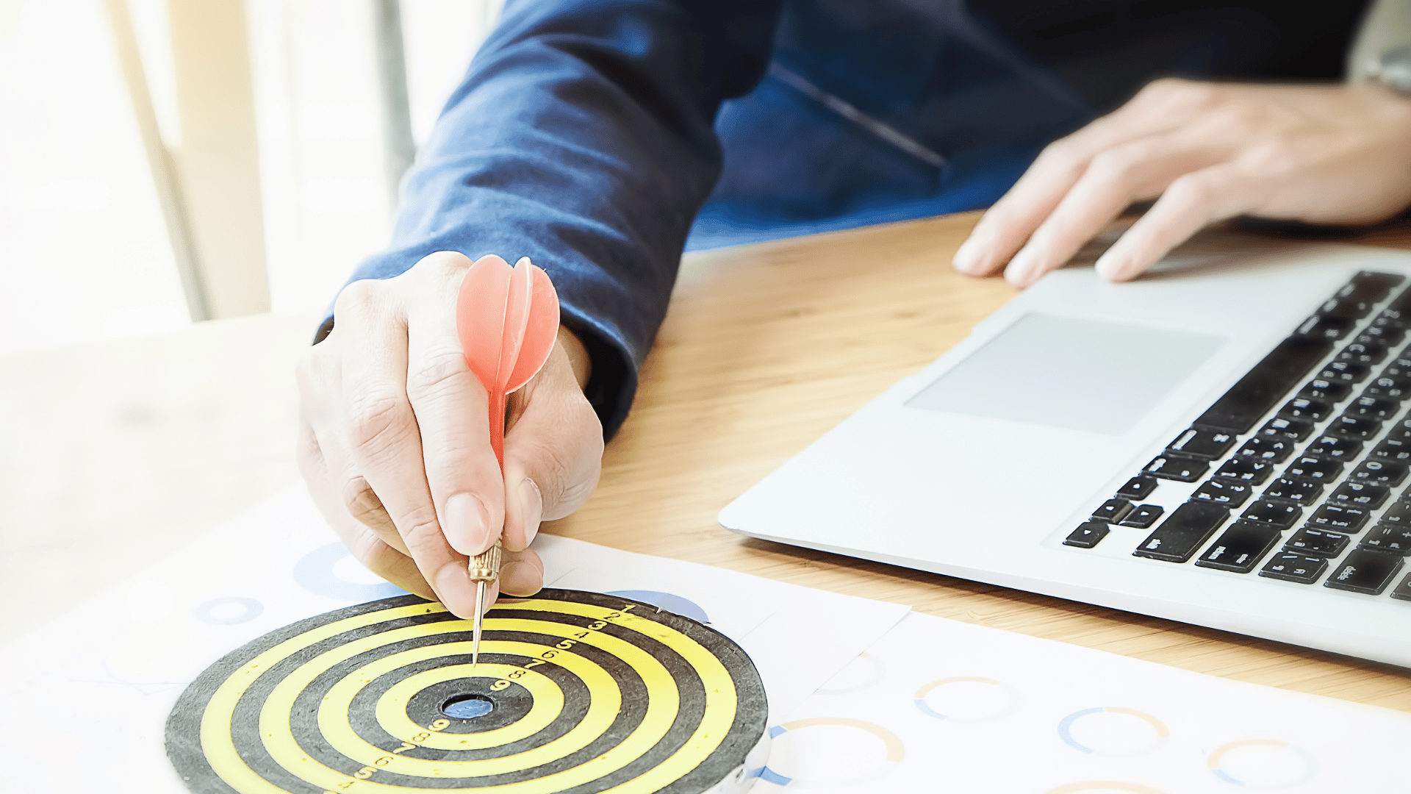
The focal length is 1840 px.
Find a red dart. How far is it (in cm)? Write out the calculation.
Location: (501, 362)
Opposite edges: (473, 664), (515, 263)
Size in pixels = √((515 - 473)² + (664 - 263)²) = 403 px
Real size ≈ 12.0 cm
Distance from the camera = focal length · real size / size in pixels = 1840 · 12.0 / 403 = 54.8 cm
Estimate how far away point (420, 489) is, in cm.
53.8
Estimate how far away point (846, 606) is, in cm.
55.0
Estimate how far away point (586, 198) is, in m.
0.76
